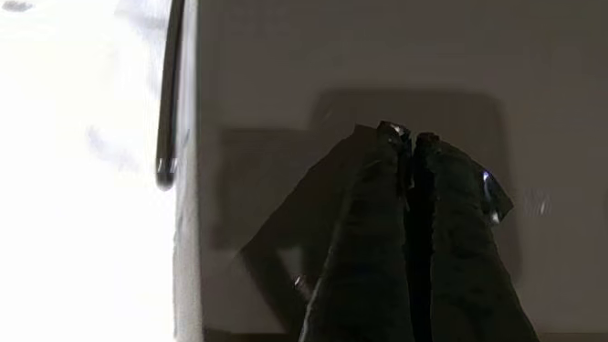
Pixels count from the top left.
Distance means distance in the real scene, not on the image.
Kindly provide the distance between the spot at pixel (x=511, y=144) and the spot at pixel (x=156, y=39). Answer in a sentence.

That's roughly 30.9 centimeters.

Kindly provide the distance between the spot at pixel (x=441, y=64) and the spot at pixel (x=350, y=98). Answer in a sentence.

That's roughly 3.4 centimeters.

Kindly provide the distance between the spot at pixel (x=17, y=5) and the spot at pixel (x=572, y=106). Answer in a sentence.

That's roughly 37.4 centimeters.

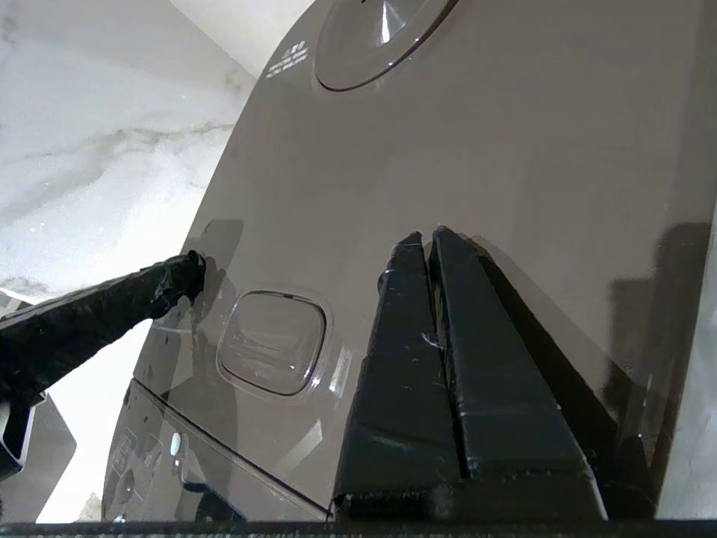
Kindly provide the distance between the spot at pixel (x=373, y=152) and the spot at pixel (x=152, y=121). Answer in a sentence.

That's roughly 55.5 centimeters.

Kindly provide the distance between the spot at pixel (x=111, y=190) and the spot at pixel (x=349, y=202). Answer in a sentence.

That's roughly 55.3 centimeters.

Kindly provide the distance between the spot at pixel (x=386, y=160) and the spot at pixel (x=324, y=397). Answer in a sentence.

That's roughly 10.5 centimeters.

